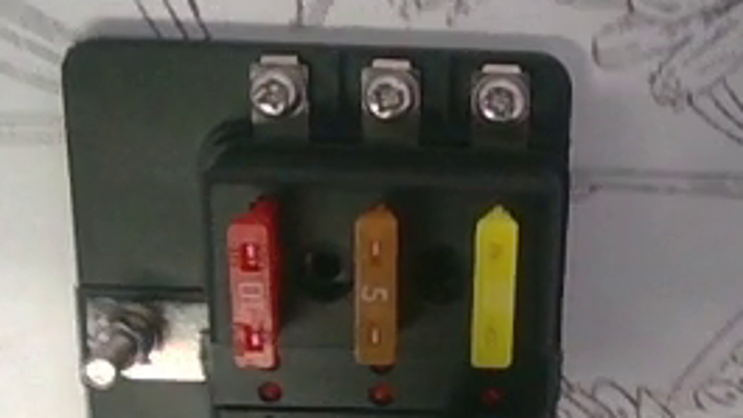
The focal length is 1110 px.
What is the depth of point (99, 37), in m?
0.154
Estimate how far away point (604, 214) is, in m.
0.164
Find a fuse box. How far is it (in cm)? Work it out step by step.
Pixel: (318, 223)
Opposite edges: (79, 318), (558, 300)
Size in pixels = sqrt((558 - 79)^2 + (318 - 300)^2) = 479 px
Actual size: about 7.1 cm
Distance from the camera = focal length * actual size / size in pixels = 1110 * 7.1 / 479 = 16.5 cm
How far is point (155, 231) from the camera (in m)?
0.159
